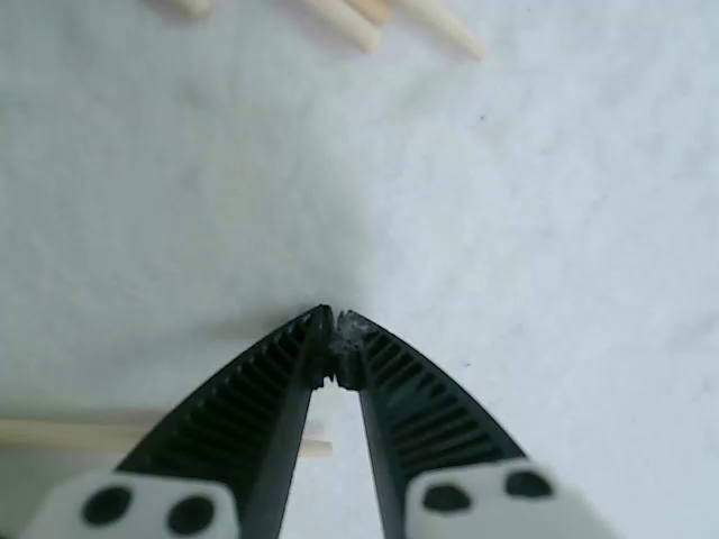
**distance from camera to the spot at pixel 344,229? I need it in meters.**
0.15 m.

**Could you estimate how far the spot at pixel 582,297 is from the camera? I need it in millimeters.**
175 mm.

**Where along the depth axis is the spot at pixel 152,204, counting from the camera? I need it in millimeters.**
138 mm.

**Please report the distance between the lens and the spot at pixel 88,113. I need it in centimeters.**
13 cm.

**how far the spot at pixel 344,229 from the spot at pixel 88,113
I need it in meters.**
0.07 m.

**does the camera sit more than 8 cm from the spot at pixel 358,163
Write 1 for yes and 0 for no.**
1

